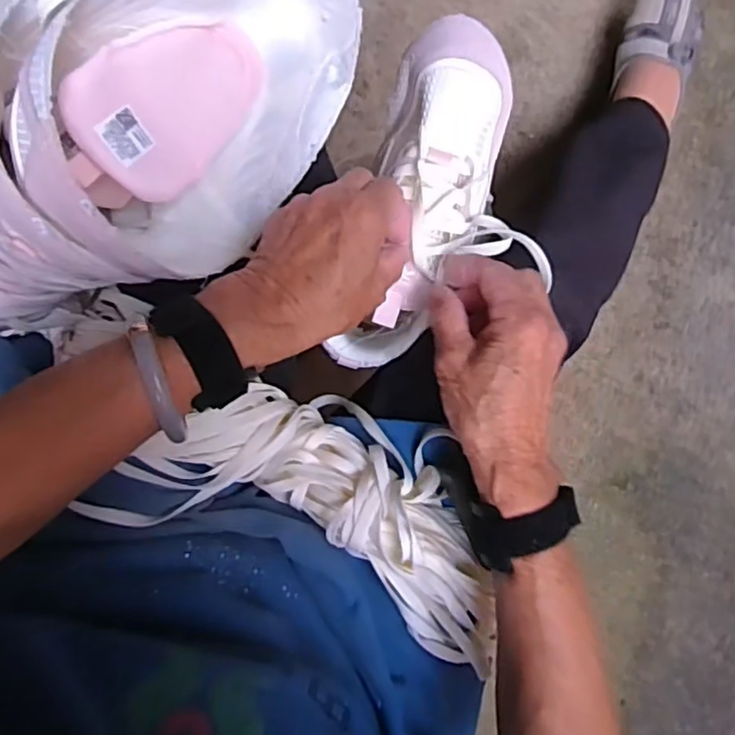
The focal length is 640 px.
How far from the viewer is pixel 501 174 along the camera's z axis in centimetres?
78.6

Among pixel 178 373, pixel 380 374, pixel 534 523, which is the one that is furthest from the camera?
pixel 380 374

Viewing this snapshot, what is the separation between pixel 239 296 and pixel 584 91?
0.628 metres

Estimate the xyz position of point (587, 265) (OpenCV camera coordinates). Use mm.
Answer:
(177, -82, 518)

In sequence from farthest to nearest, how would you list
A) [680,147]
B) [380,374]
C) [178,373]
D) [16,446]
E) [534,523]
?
1. [680,147]
2. [380,374]
3. [534,523]
4. [178,373]
5. [16,446]

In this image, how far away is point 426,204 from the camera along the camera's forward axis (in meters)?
0.403

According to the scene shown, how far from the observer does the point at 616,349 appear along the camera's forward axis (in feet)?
2.698

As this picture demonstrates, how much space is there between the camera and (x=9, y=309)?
48.5 cm

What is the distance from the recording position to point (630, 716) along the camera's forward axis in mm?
902

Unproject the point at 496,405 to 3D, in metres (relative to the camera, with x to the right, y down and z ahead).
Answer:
(0.069, 0.020, 0.343)

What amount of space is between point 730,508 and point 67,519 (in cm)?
83.6

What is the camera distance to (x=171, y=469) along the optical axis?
0.403 metres

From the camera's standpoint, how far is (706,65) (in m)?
0.799

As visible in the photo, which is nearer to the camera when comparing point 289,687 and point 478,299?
point 289,687

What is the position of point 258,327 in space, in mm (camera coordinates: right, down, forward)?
(-54, -20, 316)

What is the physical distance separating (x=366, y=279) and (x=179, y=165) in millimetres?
139

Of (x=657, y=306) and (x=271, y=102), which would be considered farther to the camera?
(x=657, y=306)

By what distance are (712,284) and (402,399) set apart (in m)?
0.574

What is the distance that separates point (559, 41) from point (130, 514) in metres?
0.712

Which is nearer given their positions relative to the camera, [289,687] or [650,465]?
[289,687]

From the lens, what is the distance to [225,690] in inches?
12.04

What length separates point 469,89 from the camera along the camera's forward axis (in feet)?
1.330

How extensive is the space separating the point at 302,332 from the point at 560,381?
0.570 metres
